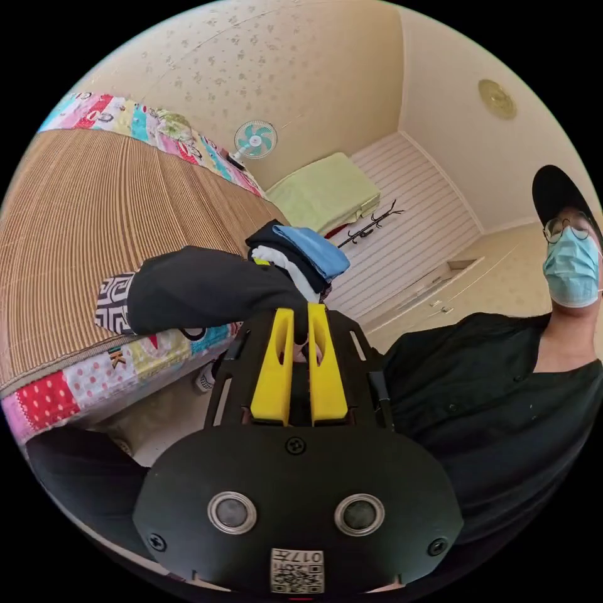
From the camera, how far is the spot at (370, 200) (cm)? Around 200.1 cm.
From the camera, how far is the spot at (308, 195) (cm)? Around 205.1 cm.
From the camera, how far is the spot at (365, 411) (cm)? Around 6.1 cm.
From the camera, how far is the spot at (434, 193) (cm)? Around 199.8 cm.
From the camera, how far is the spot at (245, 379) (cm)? Around 7.2 cm.
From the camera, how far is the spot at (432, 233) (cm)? Around 219.1 cm.
